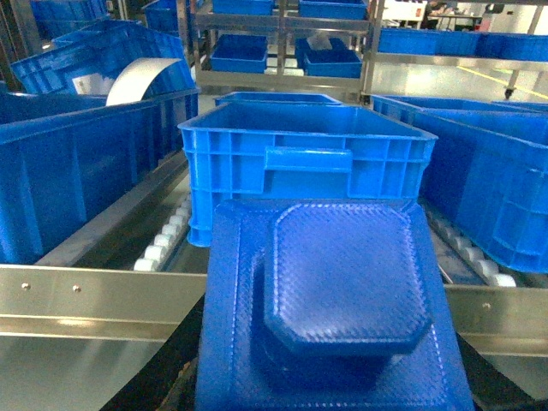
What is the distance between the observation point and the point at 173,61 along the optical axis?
77.7cm

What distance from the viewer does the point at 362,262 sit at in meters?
0.06

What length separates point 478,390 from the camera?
6.2 cm

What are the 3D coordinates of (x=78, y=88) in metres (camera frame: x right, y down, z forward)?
(-0.498, -0.305, 0.835)

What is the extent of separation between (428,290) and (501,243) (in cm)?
47.3

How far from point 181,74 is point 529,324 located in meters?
1.04

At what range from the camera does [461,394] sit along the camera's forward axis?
59 mm

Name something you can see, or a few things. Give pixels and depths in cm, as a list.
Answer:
- white curved sheet [146, 77]: 73.4 cm

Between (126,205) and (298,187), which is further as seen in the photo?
(126,205)

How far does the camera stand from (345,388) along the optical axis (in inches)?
2.42

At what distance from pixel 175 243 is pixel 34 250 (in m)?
0.18

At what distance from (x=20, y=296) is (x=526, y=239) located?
1.993 feet

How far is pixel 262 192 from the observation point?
43.8 cm

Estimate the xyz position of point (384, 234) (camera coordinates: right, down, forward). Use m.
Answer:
(0.019, 0.004, 0.065)

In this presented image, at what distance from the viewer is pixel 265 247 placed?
0.06 metres

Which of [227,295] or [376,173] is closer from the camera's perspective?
[227,295]

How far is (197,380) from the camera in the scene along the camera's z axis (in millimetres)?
61

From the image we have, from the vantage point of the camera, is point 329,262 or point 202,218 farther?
point 202,218
